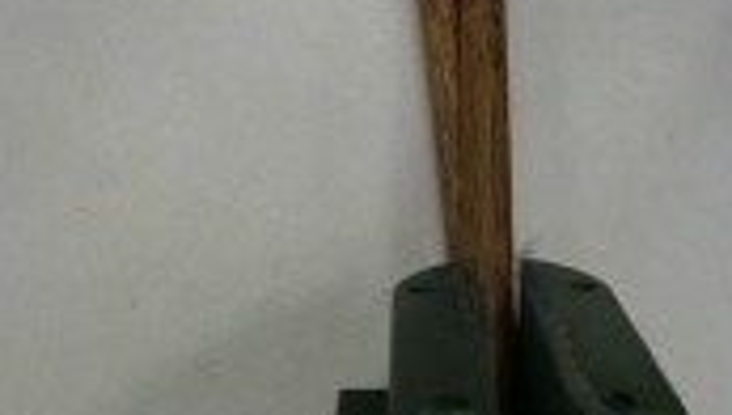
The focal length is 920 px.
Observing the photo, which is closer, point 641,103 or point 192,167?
point 192,167

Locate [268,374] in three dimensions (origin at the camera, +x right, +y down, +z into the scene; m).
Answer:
(-0.012, 0.020, 0.111)

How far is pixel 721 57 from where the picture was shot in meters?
0.145

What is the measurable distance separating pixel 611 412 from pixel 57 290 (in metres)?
0.067

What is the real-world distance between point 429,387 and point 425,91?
61 millimetres

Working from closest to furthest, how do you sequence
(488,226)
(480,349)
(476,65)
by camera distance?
(480,349) < (488,226) < (476,65)

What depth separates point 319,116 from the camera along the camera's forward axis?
0.410 feet

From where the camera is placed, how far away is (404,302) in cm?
9.8

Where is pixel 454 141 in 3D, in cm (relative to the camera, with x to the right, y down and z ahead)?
(1.2, -0.9, 12.4)

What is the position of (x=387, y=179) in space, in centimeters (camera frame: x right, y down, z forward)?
(0.3, -0.3, 12.3)

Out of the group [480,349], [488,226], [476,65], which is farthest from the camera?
[476,65]

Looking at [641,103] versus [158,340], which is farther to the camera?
[641,103]

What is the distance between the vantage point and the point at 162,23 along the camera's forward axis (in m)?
0.125

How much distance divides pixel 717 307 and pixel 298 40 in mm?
70

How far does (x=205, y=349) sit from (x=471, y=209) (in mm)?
36

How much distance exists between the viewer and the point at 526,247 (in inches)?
4.65

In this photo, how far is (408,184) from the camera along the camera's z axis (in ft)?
0.400

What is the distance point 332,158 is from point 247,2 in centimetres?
2.5

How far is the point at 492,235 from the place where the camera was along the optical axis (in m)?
0.109

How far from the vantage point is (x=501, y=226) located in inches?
4.36

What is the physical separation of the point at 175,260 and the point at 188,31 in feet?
0.105

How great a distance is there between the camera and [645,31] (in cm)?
14.4

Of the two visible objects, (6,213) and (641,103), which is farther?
(641,103)
